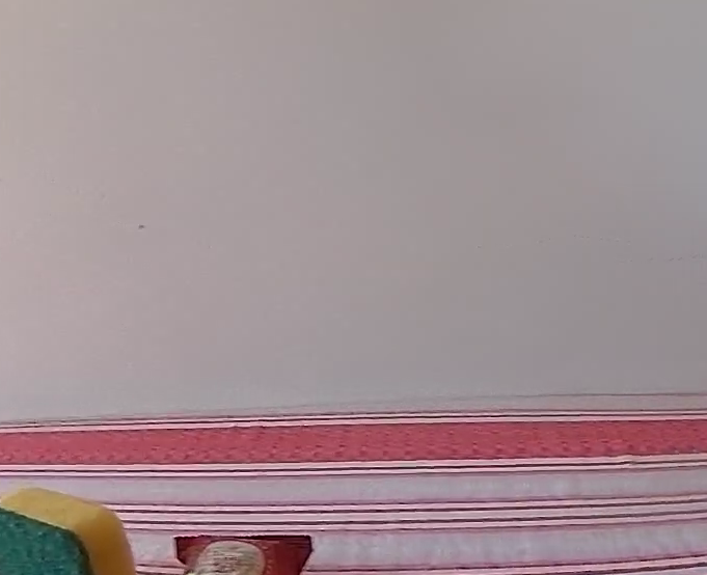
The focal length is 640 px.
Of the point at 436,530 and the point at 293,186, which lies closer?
the point at 436,530

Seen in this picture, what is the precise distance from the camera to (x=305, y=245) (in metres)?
0.408

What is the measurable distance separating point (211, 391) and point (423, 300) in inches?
6.18

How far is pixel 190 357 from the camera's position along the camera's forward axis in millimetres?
427

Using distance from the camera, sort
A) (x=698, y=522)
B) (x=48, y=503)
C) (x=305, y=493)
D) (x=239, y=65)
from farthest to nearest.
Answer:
(x=239, y=65), (x=305, y=493), (x=698, y=522), (x=48, y=503)

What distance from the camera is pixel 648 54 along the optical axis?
37.1 centimetres

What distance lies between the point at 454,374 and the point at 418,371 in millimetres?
24

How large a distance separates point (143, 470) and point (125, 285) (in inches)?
5.18

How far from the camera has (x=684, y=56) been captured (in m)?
0.370

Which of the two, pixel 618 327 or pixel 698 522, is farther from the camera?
pixel 618 327

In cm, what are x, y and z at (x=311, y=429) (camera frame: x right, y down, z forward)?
(-2.6, 8.7, 39.1)

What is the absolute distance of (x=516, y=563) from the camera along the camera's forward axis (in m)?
0.246

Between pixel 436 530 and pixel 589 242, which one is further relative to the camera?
pixel 589 242

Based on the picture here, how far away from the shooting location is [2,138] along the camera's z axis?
393 mm

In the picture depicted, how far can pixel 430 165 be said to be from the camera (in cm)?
39.4

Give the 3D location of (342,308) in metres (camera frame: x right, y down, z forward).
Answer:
(-0.007, 0.014, 0.417)

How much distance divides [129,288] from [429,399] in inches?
8.60

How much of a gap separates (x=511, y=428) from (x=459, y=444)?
0.134 ft

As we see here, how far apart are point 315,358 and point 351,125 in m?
0.154

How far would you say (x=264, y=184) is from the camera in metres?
0.400

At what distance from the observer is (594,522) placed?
0.270m

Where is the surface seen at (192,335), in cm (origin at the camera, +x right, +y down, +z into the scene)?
(-10.8, 3.0, 42.4)

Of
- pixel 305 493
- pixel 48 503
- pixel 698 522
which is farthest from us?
pixel 305 493
